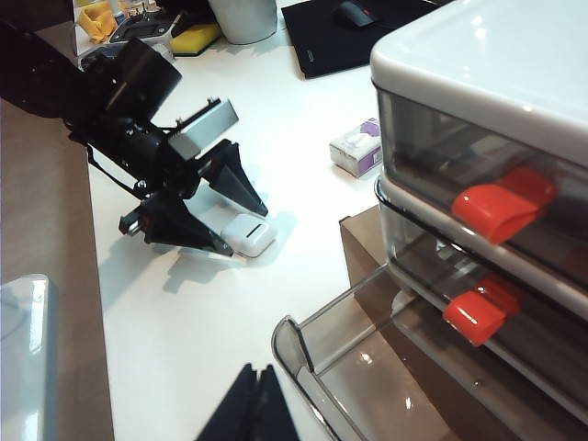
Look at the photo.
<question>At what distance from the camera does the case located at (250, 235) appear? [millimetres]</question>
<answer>It's 430 millimetres away.</answer>
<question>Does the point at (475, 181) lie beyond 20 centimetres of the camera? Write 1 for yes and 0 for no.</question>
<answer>0</answer>
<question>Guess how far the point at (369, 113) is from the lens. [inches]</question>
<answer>Roughly 24 inches from the viewpoint.</answer>
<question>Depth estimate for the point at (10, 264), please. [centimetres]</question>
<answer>176 centimetres, roughly.</answer>
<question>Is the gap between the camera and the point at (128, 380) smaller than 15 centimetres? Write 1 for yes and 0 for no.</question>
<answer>0</answer>
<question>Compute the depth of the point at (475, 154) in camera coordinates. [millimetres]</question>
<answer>It's 124 millimetres away.</answer>
